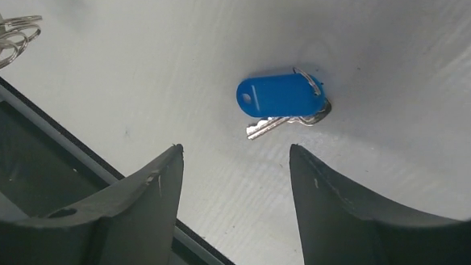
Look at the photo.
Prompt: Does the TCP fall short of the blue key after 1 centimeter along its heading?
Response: Yes.

